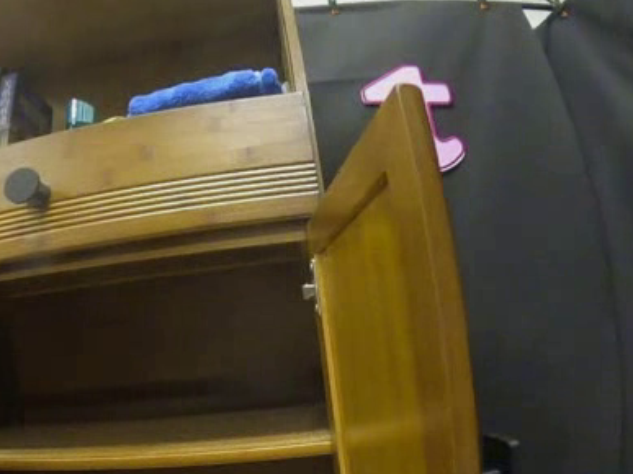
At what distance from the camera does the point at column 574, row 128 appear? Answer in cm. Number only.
119
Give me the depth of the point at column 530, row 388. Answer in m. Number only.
1.00
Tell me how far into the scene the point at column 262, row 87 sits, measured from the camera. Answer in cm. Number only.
58
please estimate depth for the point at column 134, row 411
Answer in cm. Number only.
82
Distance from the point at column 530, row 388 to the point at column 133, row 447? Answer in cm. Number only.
84
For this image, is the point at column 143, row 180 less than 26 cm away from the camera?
nope
